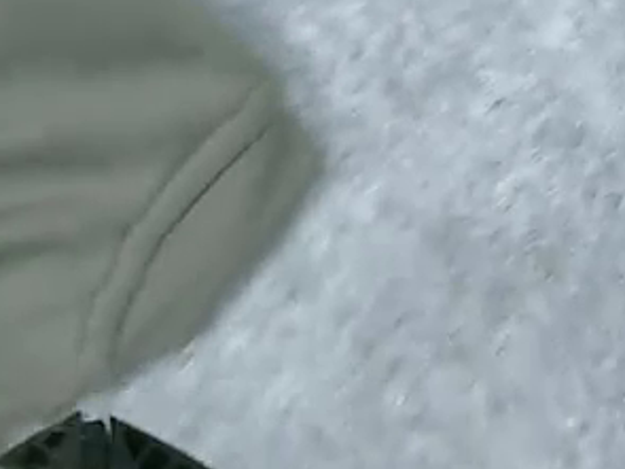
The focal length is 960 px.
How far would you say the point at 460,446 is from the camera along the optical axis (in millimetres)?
240

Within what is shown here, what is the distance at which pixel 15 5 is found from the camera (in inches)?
7.08

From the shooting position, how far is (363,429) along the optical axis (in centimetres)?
23.1

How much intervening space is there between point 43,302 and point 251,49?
68 millimetres

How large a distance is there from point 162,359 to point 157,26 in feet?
0.234

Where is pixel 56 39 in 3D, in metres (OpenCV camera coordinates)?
(-0.049, -0.038, 0.184)

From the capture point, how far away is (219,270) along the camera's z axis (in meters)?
0.208

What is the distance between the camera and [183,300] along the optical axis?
0.207 m

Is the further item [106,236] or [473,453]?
[473,453]

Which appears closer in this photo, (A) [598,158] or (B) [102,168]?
(B) [102,168]

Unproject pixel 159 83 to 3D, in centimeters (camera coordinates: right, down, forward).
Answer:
(-3.0, -3.0, 19.2)

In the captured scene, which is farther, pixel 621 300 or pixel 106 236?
pixel 621 300

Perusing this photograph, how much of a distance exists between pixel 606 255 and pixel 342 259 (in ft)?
0.207

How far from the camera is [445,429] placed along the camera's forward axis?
237mm

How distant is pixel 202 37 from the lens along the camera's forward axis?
19.2 centimetres

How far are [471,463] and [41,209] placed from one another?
123mm

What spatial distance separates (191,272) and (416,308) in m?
0.053

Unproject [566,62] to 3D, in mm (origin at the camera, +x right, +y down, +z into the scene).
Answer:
(53, -36, 218)

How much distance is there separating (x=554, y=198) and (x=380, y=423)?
6.4cm

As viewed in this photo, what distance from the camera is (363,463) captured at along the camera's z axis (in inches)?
9.20

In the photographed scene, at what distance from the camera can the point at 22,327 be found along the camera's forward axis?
199 millimetres
